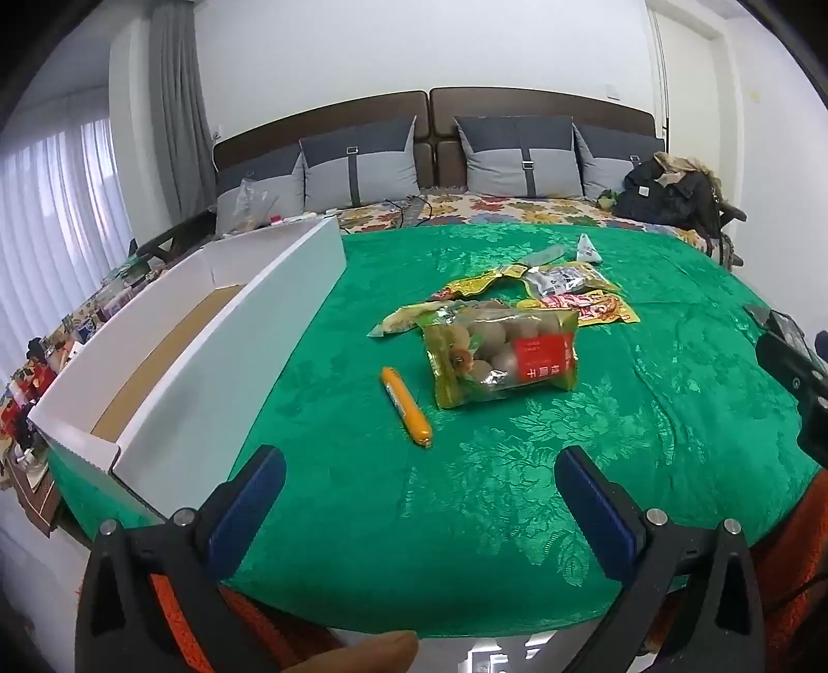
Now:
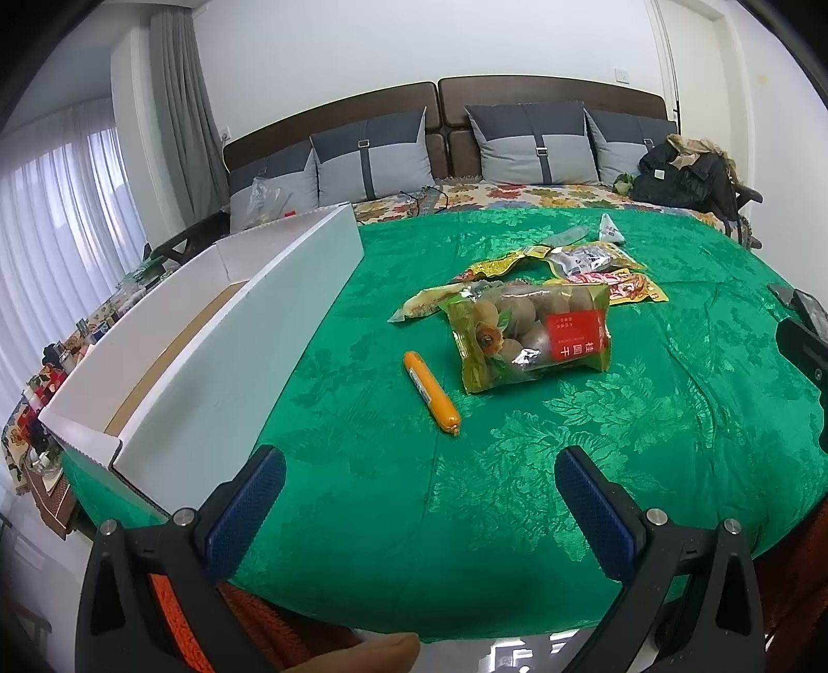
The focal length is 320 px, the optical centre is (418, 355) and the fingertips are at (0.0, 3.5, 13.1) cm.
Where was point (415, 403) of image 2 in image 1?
[390, 417]
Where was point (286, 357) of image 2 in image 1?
[270, 368]
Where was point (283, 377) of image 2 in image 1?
[267, 387]
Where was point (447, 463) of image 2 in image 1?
[419, 473]
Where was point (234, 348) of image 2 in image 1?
[225, 360]
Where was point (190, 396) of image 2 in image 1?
[184, 405]
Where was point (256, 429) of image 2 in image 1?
[241, 438]
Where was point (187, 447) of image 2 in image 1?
[179, 453]
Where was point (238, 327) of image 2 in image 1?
[230, 340]
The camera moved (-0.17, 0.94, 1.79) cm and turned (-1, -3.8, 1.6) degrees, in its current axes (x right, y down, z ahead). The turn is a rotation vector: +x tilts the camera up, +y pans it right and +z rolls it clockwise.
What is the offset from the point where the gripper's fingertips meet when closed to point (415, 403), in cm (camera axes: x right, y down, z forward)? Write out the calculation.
In image 1: (390, 417)
Lens distortion: small
Without the rotation = (390, 417) rotated by (1, 3.8, -1.6) degrees = (413, 411)
Disparity in y = 411 - 403 = 8 px, too small to triangulate
Depth by eye: about 25.0 cm
Right of the camera = (x - centre x) * depth / focal length = (415 - 418) * 25.0 / 320 = -0.2 cm
Down from the camera = (y - centre y) * depth / focal length = (403 - 355) * 25.0 / 320 = 3.8 cm
From the fingertips = (right, down, depth) - fingertips = (-0.2, 3.8, 25.0) - (0.0, 3.5, 13.1) = (-0.2, 0.3, 11.9) cm
Is that point where the fingertips would close? no
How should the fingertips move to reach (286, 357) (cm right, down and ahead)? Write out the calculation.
In image 1: (270, 368)
Lens distortion: small
Without the rotation = (270, 368) rotated by (1, 3.8, -1.6) degrees = (295, 366)
Disparity in x = 295 - 286 = 9 px, too small to triangulate
Depth by eye: about 29.8 cm
Right of the camera: about -13.1 cm
Down from the camera: about 0.2 cm
From the fingertips = (right, down, depth) - fingertips = (-13.1, 0.2, 29.8) - (0.0, 3.5, 13.1) = (-13.1, -3.3, 16.7) cm
Is that point where the fingertips would close? no
